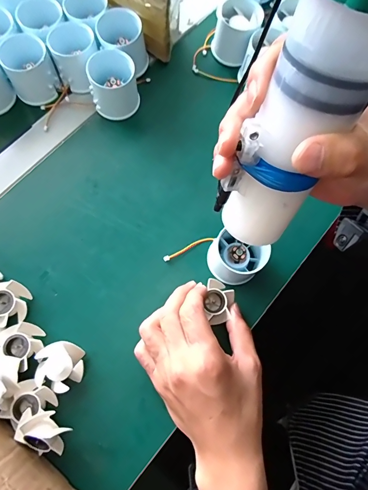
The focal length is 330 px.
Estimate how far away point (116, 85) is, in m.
0.347
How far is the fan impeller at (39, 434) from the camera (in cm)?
28.1
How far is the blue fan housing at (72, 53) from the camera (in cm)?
38.0
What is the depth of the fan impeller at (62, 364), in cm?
30.5
